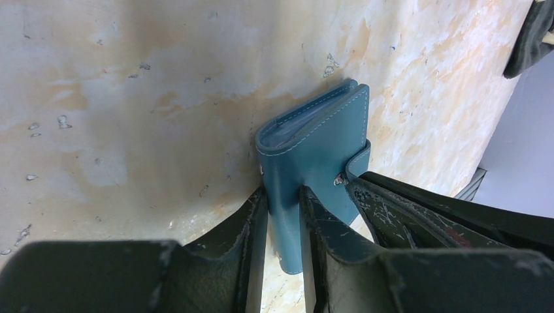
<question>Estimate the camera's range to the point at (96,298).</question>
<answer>3.0 centimetres.</answer>
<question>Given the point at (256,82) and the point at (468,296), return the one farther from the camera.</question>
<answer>The point at (256,82).</answer>
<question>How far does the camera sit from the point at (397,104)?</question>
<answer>21.1 centimetres.</answer>
